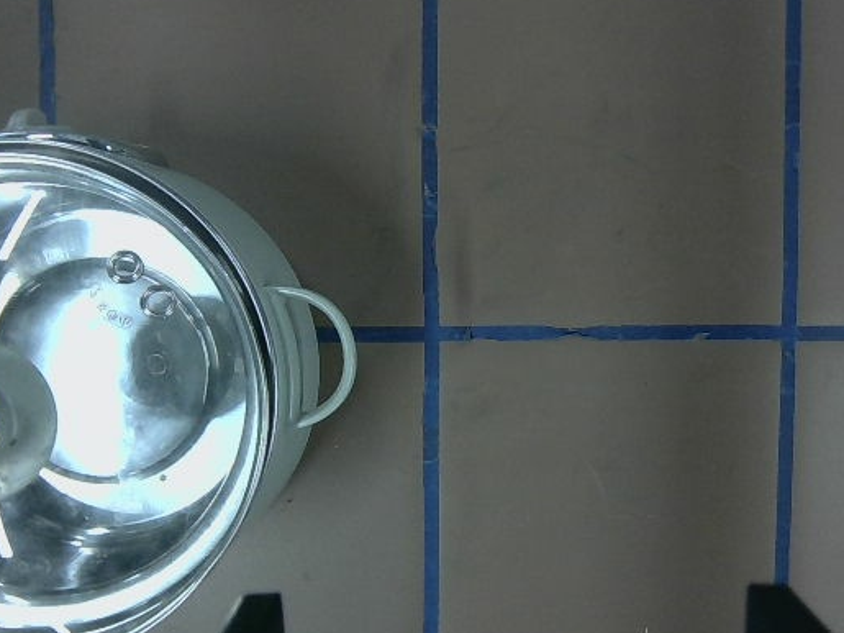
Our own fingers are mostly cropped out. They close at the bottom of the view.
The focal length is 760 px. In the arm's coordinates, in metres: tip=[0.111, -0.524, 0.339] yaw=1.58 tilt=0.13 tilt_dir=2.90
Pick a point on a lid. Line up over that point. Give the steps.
Lid: at (99, 427)
Going straight down, the gripper lands at: (458, 423)
Gap right in the picture ≈ -0.213 m
Gap up in the picture ≈ 0.007 m
Picture right, in the arm's axes = (cos(yaw), sin(yaw)) = (cos(1.58), sin(1.58)) = (-0.009, 1.000)
Picture up, in the arm's axes = (-sin(yaw), cos(yaw)) = (-1.000, -0.009)
Move = gap right × picture right + gap up × picture up = -0.213 × (-0.009, 1.000) + 0.007 × (-1.000, -0.009) = (-0.005, -0.213) m
Goal = tip + move = (0.111, -0.524) + (-0.005, -0.213) = (0.106, -0.737) m
Length of the move = √((-0.005)² + (-0.213)²) = 0.213 m
Lined up before moving (within 0.02 m)? 0.213 ≥ 0.02, so no
